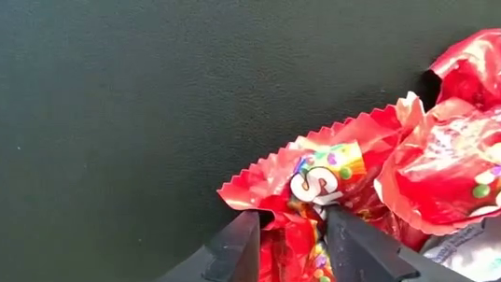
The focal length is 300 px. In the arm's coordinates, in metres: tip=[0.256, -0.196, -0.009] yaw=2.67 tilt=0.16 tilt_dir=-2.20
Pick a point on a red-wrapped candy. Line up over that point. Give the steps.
Red-wrapped candy: pixel (291, 245)
Going straight down, the gripper lands at: (298, 219)
Offset right in the image ≈ -0.004 m
Offset up in the image ≈ -0.004 m
Image right, in the arm's axes = (cos(yaw), sin(yaw)) = (cos(2.67), sin(2.67)) = (-0.891, 0.454)
Image up, in the arm's axes = (-sin(yaw), cos(yaw)) = (-0.454, -0.891)
Move = offset right × image right + offset up × image up = -0.004 × (-0.891, 0.454) + (-0.004) × (-0.454, -0.891) = (0.005, 0.002) m
New position = tip + move = (0.256, -0.196) + (0.005, 0.002) = (0.261, -0.194) m
Distance to move = √(0.005² + 0.002²) = 0.005 m
Lined up already (within 0.02 m)? 0.005 < 0.02, so yes
